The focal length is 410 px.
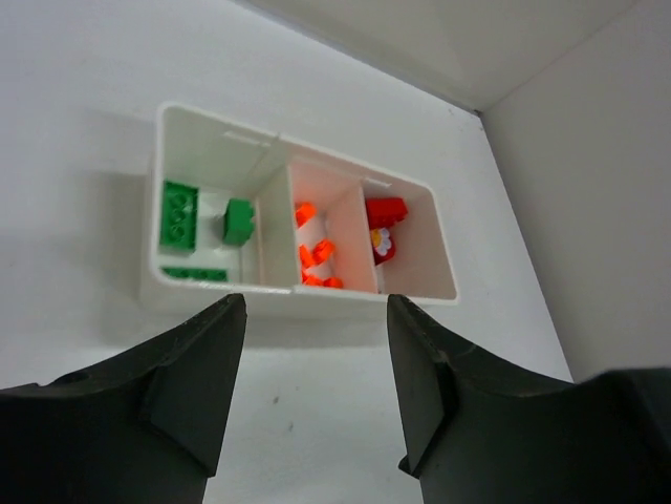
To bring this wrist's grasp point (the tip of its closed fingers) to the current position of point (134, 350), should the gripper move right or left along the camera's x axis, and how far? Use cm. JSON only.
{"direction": "left", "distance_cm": 4.0}

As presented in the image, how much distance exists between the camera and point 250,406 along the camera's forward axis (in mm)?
342

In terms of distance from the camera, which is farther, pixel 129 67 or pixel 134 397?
pixel 129 67

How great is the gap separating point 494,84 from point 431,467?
34.42 inches

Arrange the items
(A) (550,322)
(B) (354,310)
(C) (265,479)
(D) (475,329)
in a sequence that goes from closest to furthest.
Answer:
(C) (265,479), (B) (354,310), (D) (475,329), (A) (550,322)

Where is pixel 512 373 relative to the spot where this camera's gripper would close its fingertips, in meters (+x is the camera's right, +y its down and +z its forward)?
(0.039, 0.006, -0.072)

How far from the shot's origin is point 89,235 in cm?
31.6

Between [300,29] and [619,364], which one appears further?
[619,364]

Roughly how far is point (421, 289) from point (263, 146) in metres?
0.22

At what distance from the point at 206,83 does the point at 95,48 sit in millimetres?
105

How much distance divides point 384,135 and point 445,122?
20.3 centimetres

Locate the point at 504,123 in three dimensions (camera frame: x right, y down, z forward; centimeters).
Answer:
(35.4, -28.4, 86.3)

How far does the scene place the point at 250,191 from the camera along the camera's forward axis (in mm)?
409

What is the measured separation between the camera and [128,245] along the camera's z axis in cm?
33.1

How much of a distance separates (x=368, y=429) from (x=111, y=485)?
0.37 metres

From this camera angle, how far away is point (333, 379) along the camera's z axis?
402 mm

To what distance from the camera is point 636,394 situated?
35mm

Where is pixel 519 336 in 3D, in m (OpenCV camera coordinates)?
(0.284, 0.123, 0.637)

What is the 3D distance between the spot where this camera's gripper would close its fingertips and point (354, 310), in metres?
0.24

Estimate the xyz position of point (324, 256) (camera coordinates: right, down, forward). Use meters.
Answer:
(-0.014, -0.001, 0.427)

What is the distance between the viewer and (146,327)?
1.039ft

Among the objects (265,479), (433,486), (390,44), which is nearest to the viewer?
(433,486)

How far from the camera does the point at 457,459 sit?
0.237 ft

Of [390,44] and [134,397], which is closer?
[134,397]

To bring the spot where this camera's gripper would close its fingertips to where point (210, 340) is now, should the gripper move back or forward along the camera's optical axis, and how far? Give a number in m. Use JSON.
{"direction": "back", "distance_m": 0.043}

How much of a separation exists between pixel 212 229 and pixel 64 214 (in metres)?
0.12

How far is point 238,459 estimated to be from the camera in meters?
0.32
